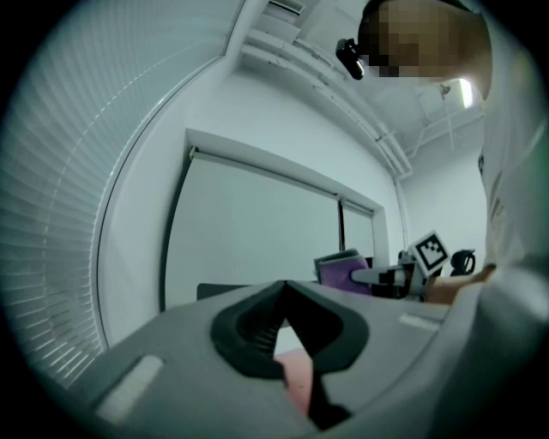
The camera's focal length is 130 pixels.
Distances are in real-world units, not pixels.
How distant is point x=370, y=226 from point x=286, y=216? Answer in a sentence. The straight-line distance between point x=286, y=216 and point x=370, y=226 is 1.322 meters.
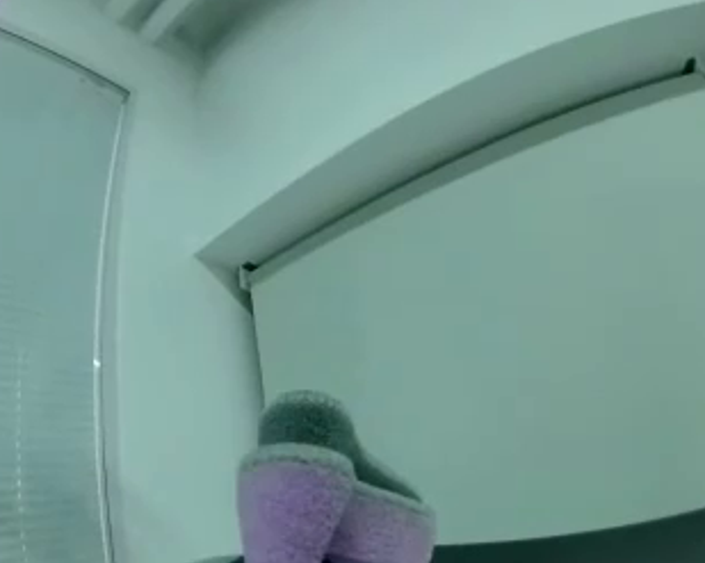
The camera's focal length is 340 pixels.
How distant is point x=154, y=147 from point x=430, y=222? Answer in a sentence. The straight-line distance between point x=430, y=222 and point x=154, y=147 is 0.812 meters.
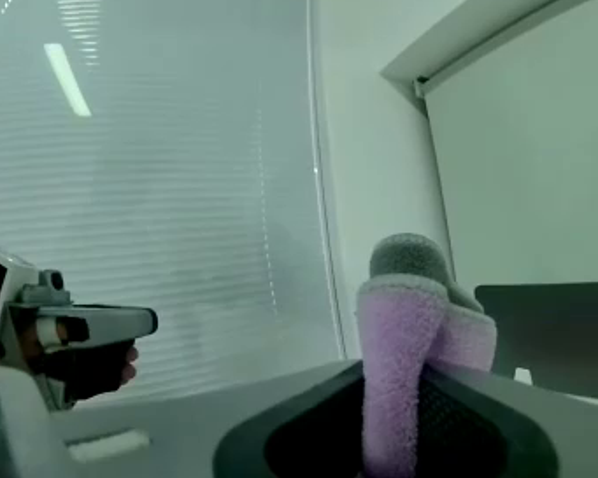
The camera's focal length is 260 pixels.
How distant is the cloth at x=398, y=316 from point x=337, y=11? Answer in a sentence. The straight-line distance between point x=337, y=11 and the cloth at x=398, y=316 is 1.093 meters.
